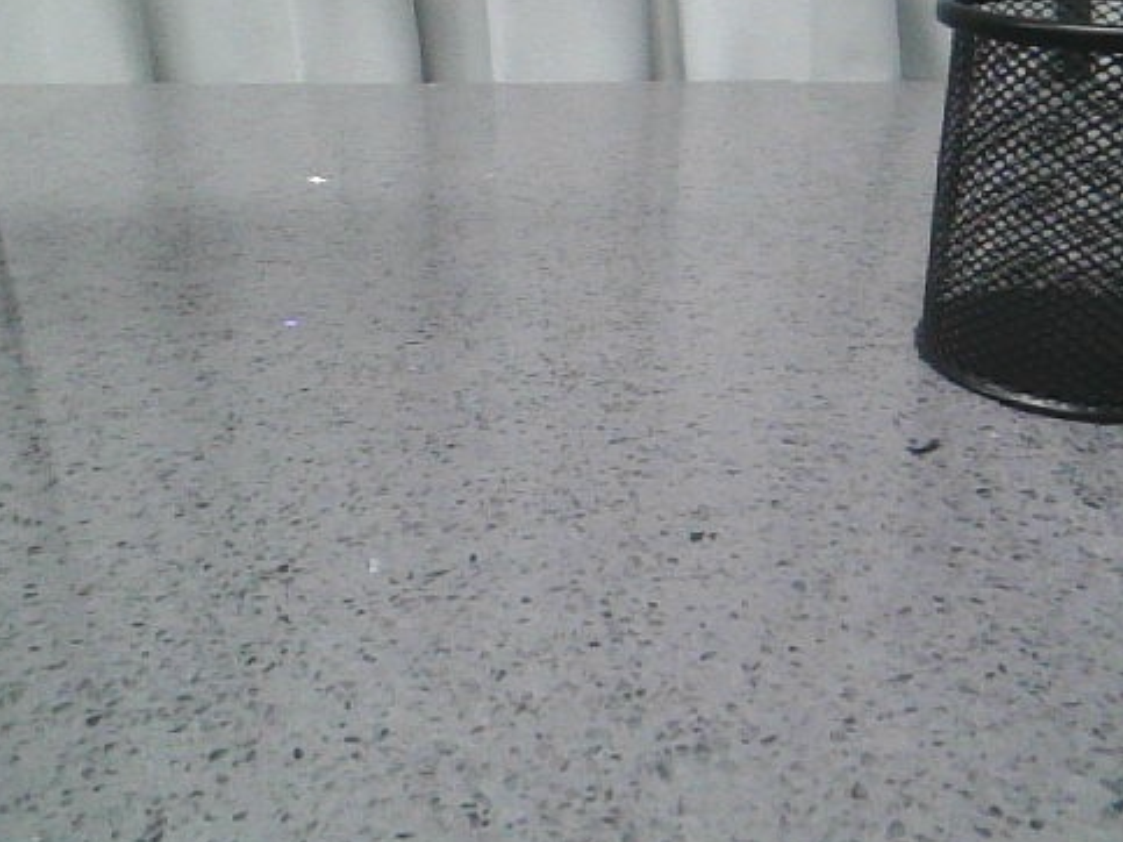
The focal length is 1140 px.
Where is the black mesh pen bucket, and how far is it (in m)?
(1105, 145), 0.261 m
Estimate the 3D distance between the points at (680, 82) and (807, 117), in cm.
9.5
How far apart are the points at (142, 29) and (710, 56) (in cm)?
33.9
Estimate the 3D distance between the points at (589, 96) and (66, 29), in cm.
30.2
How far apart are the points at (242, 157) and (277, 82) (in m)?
0.055
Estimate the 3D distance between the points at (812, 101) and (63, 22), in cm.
43.4
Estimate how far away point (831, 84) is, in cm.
66.9
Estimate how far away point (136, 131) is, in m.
0.685
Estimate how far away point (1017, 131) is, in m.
0.272
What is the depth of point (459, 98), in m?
0.719
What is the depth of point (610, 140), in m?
0.691
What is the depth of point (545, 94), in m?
0.677
